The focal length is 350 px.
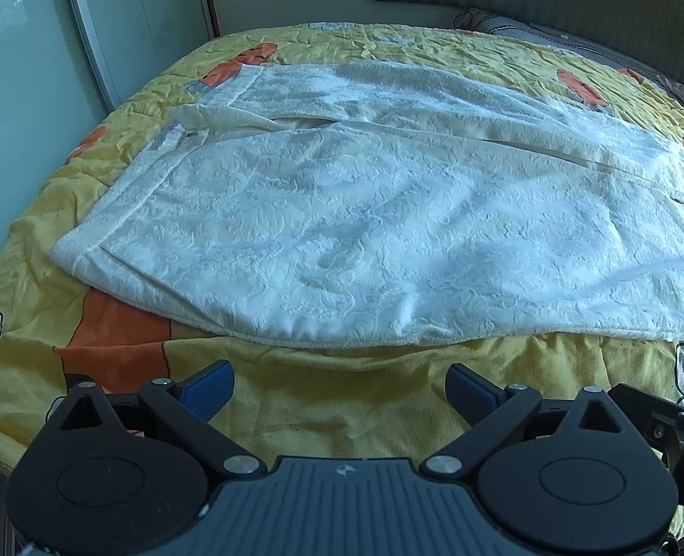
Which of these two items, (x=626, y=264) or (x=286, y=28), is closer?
(x=626, y=264)

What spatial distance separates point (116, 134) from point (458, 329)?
0.45m

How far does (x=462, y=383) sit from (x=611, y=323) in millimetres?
120

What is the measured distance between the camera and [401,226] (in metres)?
0.22

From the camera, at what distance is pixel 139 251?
207 millimetres

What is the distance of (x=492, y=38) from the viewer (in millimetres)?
601

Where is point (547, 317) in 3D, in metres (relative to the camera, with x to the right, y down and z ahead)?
(0.107, 0.020, 0.157)

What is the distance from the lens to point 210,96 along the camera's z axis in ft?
1.24

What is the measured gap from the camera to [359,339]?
162 millimetres

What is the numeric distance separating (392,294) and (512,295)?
0.07 metres

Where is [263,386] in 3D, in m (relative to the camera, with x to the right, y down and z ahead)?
(-0.039, 0.053, 0.161)

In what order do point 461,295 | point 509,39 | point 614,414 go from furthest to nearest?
point 509,39, point 461,295, point 614,414

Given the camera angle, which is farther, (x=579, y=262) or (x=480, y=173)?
(x=480, y=173)

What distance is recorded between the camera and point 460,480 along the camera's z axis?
5.4 centimetres

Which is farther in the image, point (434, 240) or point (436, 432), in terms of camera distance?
point (434, 240)

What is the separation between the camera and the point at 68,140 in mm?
642

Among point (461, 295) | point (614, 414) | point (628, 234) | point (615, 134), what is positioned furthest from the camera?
point (615, 134)

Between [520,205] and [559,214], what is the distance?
38 mm

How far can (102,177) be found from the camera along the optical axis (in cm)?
29.6

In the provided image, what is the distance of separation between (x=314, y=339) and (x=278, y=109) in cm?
25.3

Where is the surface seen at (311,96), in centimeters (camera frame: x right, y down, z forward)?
(-3.2, -19.2, 32.8)

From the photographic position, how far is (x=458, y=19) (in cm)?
106.3

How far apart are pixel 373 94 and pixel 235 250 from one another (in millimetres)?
247
